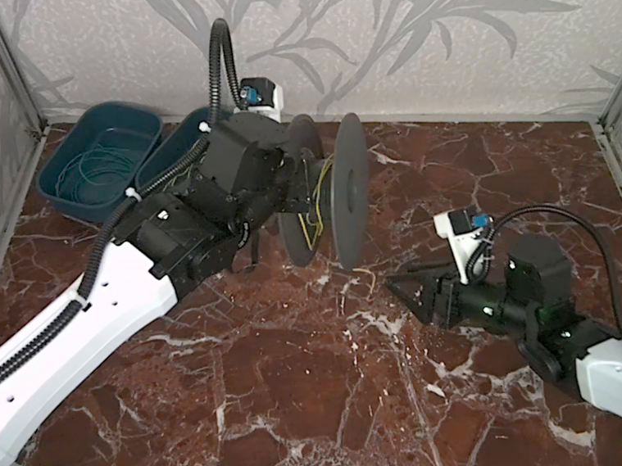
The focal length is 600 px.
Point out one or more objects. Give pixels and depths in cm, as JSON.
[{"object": "green coiled cable", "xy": [96, 174], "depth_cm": 114.7}]
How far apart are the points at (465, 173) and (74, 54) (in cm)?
78.1
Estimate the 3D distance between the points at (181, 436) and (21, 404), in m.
0.47
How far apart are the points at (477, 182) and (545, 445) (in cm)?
47.3
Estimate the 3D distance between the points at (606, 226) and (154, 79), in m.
0.89
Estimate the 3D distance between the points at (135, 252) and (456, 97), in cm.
91.8
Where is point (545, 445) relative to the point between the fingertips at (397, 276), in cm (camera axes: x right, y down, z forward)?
20.8, 23.7, 0.9
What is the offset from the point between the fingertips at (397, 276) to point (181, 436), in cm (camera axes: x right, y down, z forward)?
-29.9, 22.6, 1.5
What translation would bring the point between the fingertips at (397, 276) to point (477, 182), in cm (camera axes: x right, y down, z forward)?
20.4, -12.5, 31.3
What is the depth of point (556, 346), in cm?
63.5
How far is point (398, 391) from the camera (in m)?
0.89
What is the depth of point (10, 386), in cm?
42.2
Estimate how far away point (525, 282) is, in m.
0.67
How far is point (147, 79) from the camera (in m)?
1.21
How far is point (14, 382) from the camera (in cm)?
42.4
